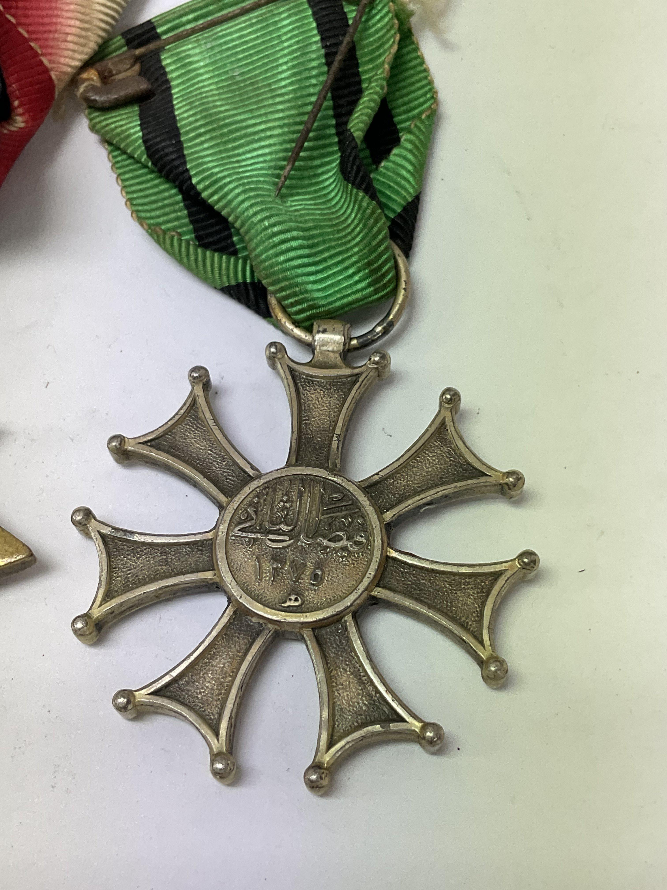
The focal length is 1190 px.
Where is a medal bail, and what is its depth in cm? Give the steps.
Position in the image: (363, 337)
Edges: (285, 332), (409, 295)
Apparent span = √((409 − 285)² + (332 − 295)²) = 129 px
True span ≈ 1.2 cm
Depth = focal length × true span ÷ apparent span = 1190 × 1.2 ÷ 129 = 11.1 cm
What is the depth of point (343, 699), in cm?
9.7
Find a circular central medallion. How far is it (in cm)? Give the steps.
Position in the image: (299, 546)
Edges: (215, 557), (384, 536)
Apparent span = √((384 − 215)² + (557 − 536)²) = 170 px
True span ≈ 1.5 cm
Depth = focal length × true span ÷ apparent span = 1190 × 1.5 ÷ 170 = 10.5 cm
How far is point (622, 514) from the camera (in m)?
0.10
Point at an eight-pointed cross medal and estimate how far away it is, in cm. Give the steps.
Position in the image: (300, 556)
Edges: (115, 695), (474, 457)
Apparent span = √((474 − 115)² + (695 − 457)²) = 431 px
True span ≈ 3.7 cm
Depth = focal length × true span ÷ apparent span = 1190 × 3.7 ÷ 431 = 10.2 cm
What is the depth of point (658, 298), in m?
0.12
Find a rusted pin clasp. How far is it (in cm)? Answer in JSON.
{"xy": [113, 82], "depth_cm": 12.4}
